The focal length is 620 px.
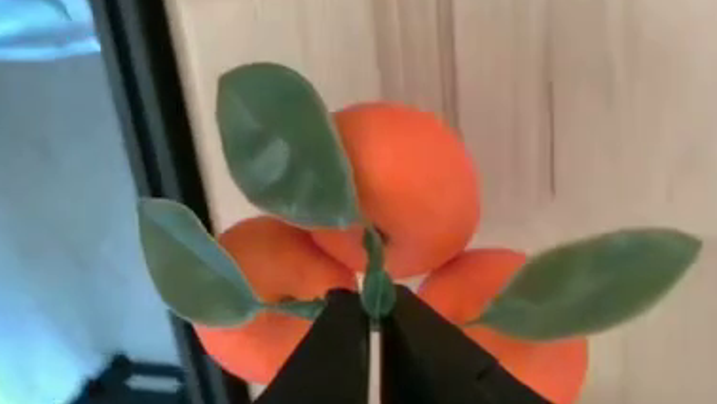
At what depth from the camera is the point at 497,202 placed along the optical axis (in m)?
0.200

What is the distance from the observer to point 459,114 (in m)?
0.193

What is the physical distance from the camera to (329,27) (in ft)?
0.639

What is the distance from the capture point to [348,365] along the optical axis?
2.84 inches

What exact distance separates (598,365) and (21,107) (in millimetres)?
1137

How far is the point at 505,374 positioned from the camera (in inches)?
2.76

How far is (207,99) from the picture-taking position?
0.217 meters

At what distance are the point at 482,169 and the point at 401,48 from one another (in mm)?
46

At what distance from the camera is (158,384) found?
0.467 m

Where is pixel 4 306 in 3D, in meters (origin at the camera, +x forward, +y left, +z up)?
(1.294, 0.781, -0.231)

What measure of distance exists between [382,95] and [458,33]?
0.030 metres

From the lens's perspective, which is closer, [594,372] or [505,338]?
[505,338]

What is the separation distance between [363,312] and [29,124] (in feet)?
3.884

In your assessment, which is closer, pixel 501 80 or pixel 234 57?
pixel 501 80

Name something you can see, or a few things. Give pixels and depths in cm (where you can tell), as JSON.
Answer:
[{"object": "black rail", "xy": [156, 91], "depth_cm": 21.3}, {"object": "oranges", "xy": [389, 230]}]

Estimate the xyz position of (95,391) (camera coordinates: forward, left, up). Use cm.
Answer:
(45.5, 20.1, -14.5)

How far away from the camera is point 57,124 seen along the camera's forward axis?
107.3cm

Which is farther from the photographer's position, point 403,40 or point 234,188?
point 234,188
